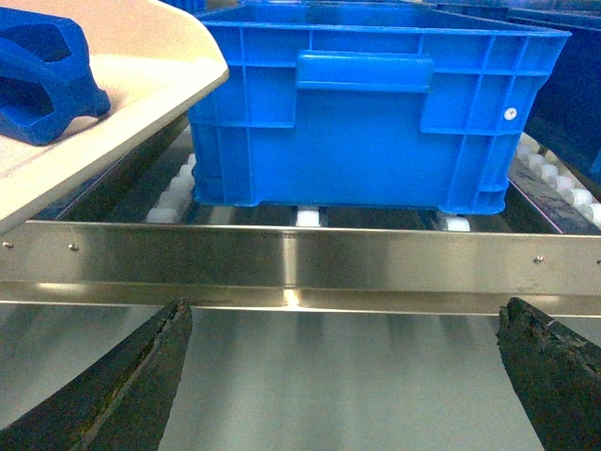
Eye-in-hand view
measured fingertip distance to the large blue crate at pixel 351,103: 248 millimetres.
